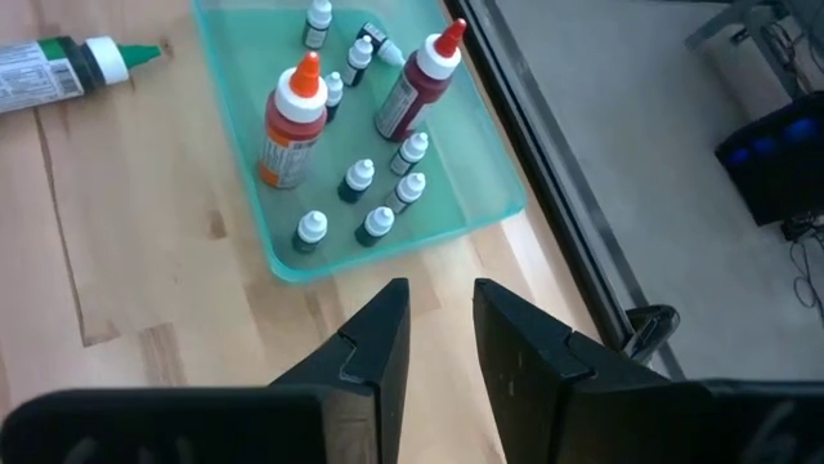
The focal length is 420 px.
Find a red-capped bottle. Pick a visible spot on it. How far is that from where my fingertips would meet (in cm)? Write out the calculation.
Where the fingertips would meet: at (452, 303), depth ≈ 10.9 cm
Red-capped bottle: at (425, 79), depth ≈ 29.2 cm
Forward = object depth - fingertip depth = 29.2 - 10.9 = 18.3 cm
Right of the fingertips ≈ -0.1 cm
Down from the fingertips ≈ -12.4 cm
Straight-line distance = √(forward² + right² + down²) = √(18.3² + (-0.1)² + (-12.4)²) = 22.1 cm
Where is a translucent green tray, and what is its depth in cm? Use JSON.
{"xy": [250, 30], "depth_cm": 34.2}
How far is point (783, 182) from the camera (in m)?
2.002
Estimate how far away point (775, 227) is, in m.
2.200
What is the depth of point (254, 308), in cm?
27.1
